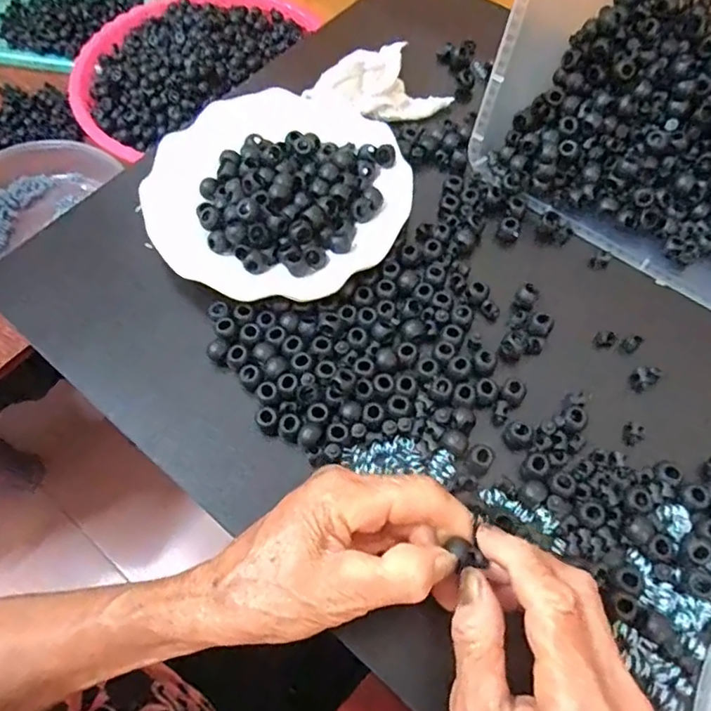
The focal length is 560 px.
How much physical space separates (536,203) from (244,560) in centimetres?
31.0

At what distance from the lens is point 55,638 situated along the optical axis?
0.268 metres

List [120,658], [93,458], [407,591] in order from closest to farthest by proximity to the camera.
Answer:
[407,591], [120,658], [93,458]

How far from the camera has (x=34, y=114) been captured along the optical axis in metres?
0.755

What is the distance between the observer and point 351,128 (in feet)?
1.401

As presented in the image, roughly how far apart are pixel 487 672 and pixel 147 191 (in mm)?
353

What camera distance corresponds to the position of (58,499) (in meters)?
1.194

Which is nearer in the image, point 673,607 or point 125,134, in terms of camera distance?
point 673,607

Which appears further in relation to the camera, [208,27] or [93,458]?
[93,458]

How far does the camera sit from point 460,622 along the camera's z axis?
23.5 centimetres

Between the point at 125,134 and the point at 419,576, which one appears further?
the point at 125,134

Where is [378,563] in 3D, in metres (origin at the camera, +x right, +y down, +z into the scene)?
(0.010, 0.088, 0.238)

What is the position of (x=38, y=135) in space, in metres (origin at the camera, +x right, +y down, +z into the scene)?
(-0.418, -0.290, 0.743)

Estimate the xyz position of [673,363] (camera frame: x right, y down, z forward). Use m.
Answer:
(0.218, 0.006, 0.387)

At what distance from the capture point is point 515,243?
404 millimetres

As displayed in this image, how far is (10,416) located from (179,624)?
40.05 inches

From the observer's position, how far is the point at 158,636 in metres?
0.254

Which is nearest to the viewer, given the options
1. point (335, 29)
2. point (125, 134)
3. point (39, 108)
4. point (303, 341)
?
point (303, 341)

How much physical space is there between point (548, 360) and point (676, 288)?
95mm

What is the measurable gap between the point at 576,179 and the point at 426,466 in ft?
0.780

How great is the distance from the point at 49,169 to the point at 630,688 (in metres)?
0.796

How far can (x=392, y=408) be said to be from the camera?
1.091 ft

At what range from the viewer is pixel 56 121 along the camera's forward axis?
2.493 feet
